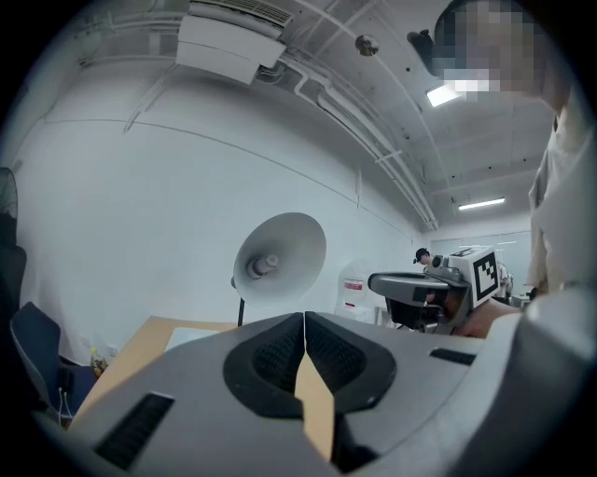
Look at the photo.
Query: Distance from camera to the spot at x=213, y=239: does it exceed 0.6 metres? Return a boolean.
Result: true
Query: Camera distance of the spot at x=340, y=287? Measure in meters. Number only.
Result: 1.44
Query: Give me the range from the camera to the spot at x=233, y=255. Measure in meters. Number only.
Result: 0.94
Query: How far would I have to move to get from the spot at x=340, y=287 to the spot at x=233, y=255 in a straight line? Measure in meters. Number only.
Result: 1.11
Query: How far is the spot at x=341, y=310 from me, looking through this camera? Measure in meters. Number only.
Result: 1.34
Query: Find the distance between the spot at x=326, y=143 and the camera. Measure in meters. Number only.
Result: 1.59
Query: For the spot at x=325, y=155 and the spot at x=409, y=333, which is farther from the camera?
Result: spot at x=325, y=155
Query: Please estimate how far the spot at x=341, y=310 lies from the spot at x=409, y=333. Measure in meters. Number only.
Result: 1.49
